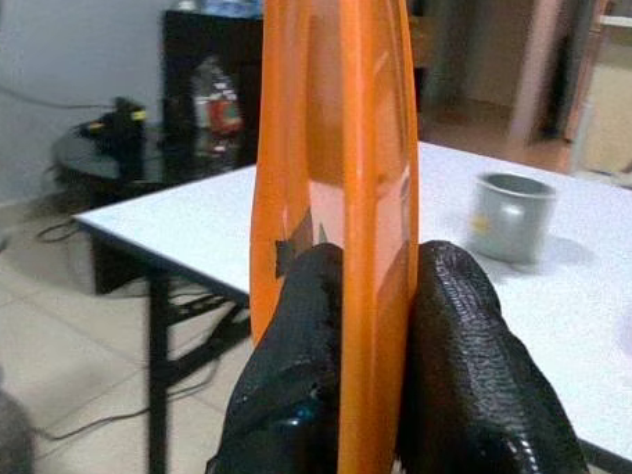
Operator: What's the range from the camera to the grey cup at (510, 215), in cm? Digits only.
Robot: 54.3
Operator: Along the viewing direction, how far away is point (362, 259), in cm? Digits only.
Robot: 6.0
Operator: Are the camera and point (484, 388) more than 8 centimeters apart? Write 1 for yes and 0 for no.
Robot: 0
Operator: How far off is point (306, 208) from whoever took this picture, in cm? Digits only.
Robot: 15.5
